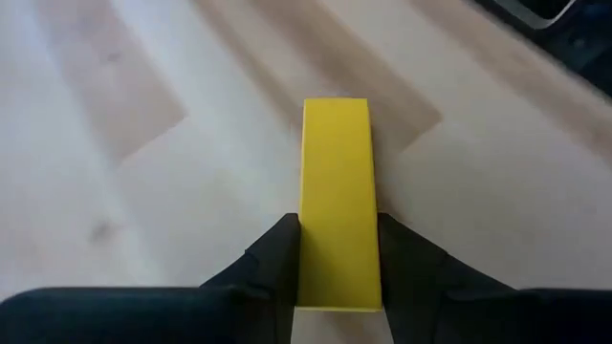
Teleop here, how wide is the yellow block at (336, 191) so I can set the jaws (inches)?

1.0 in

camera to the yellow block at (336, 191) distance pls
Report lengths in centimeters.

Depth: 10.2 cm.

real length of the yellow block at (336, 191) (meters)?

Maybe 0.074 m.

